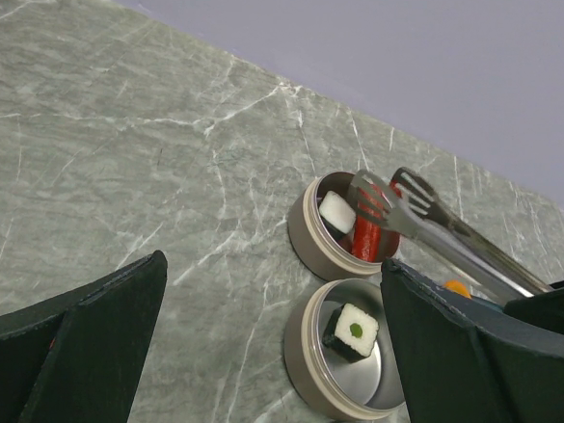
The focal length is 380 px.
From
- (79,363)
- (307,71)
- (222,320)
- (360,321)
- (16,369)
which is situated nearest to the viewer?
(16,369)

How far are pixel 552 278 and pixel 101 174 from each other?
27.91 inches

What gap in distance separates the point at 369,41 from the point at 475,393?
1.705 feet

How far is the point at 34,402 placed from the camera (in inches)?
2.91

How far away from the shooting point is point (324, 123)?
53.3cm

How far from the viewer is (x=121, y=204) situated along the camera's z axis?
1.071 feet

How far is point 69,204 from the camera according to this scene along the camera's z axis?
305 mm

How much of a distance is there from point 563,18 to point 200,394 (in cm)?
61.3

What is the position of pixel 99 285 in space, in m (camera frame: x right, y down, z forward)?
(-0.052, 0.021, 0.108)

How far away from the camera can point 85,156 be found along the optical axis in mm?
333

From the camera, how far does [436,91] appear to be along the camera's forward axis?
57.8cm

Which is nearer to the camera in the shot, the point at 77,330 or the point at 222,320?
the point at 77,330

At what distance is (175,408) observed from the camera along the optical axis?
0.874 ft

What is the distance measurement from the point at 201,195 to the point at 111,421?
278 millimetres

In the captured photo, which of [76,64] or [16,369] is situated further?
[76,64]

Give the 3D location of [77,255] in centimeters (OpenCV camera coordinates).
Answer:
(-15.6, 3.4, 28.8)

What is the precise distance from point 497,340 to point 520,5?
1.834 ft

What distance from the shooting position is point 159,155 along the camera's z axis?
1.219 feet

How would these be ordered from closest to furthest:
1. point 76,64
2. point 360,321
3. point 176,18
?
1. point 360,321
2. point 76,64
3. point 176,18

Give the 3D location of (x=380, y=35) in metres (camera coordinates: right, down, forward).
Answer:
(0.132, -0.236, 0.504)

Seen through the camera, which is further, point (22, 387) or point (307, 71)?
point (307, 71)

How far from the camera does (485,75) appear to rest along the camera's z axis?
0.56 meters

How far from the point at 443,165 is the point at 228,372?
0.52 meters
